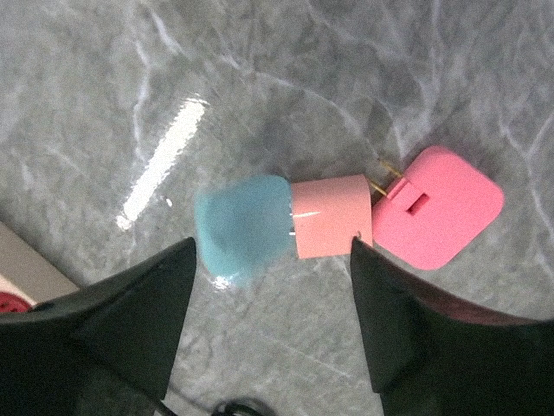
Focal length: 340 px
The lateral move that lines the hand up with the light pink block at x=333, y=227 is 0.03 metres right.
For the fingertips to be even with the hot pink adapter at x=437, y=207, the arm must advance 0.04 metres.
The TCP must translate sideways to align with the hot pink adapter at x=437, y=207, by 0.09 metres right.
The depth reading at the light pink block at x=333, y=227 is 0.18 metres.
